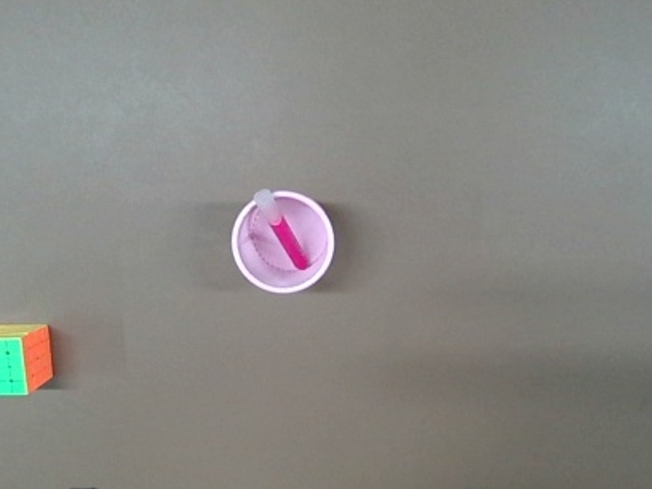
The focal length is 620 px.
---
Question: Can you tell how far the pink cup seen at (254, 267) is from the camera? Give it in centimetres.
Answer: 58.6

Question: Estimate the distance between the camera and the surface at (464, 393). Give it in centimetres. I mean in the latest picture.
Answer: 65.8

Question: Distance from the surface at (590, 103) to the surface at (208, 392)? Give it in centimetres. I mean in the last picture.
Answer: 49.4

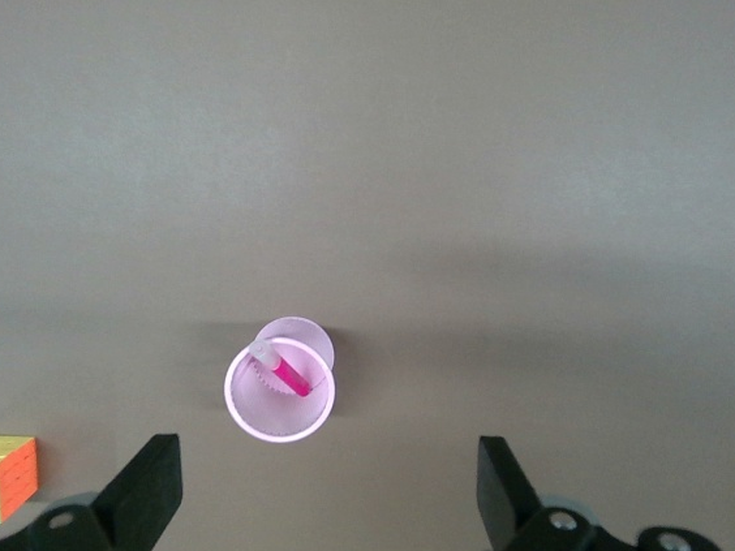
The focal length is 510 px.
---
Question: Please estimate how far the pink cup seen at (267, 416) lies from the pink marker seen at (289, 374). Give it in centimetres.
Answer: 4.3

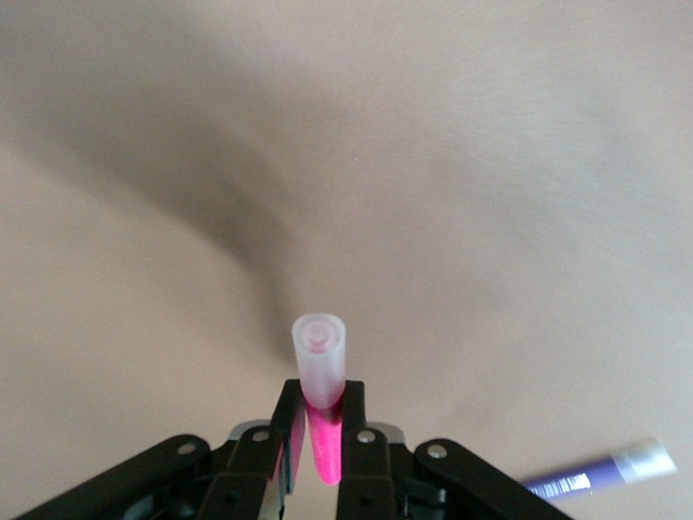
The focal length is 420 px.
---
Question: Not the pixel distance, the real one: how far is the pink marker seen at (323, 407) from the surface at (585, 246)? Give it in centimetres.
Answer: 14.5

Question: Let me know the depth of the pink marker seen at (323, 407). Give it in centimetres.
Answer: 14.0

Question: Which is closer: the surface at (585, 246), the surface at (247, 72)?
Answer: surface at (247, 72)

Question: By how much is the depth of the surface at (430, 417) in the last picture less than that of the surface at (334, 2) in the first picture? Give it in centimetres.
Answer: 34.0

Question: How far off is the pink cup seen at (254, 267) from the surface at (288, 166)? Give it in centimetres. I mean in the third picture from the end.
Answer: 11.7

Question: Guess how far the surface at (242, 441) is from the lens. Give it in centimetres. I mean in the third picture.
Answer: 11.6

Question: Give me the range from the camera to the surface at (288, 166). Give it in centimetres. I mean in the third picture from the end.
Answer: 63.8

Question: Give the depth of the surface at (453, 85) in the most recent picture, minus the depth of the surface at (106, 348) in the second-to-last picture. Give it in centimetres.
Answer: -34.6

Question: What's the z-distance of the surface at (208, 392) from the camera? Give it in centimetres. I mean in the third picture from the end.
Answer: 66.3

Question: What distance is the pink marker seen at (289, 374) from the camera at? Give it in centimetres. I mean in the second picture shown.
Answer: 44.8

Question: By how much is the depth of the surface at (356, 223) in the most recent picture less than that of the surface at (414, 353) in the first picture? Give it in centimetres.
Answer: 46.2

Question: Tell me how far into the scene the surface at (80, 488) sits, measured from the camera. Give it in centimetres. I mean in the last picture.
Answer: 9.5

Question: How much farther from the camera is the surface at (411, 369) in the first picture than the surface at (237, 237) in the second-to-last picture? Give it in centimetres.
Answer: 16.5

